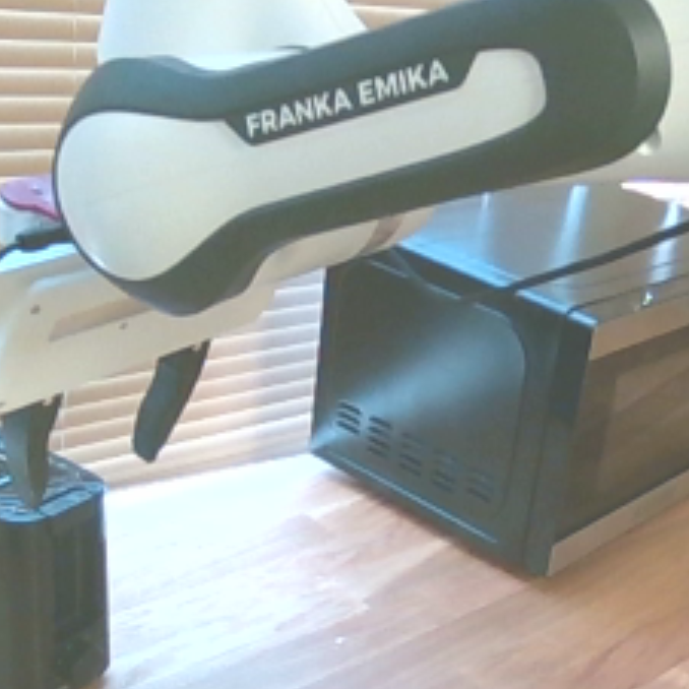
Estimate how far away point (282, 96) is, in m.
0.42
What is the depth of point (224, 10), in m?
0.53
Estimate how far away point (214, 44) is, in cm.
53.5
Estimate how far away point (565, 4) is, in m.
0.37
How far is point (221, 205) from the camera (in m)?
0.44
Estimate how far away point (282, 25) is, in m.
0.53
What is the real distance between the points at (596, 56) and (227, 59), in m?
0.18
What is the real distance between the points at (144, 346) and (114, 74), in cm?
23.1
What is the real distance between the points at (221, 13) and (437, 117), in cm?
18.3
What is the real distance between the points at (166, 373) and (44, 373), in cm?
12.2
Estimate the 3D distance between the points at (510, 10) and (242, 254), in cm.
13.9
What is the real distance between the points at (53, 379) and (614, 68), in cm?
36.8
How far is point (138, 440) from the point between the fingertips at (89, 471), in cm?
4.0
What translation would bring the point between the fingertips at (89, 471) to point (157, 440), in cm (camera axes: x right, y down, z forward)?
3.4, -1.9, 2.0
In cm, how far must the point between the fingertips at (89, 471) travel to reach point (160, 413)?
5.4
